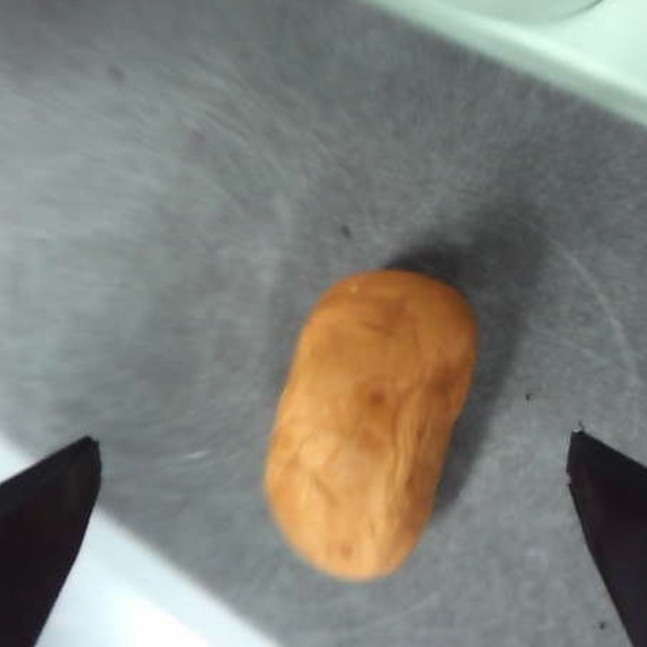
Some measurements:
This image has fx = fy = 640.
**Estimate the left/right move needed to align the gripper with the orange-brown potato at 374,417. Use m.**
My estimate is 0.010 m right.

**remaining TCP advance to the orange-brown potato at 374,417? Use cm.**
Approx. 4.1 cm.

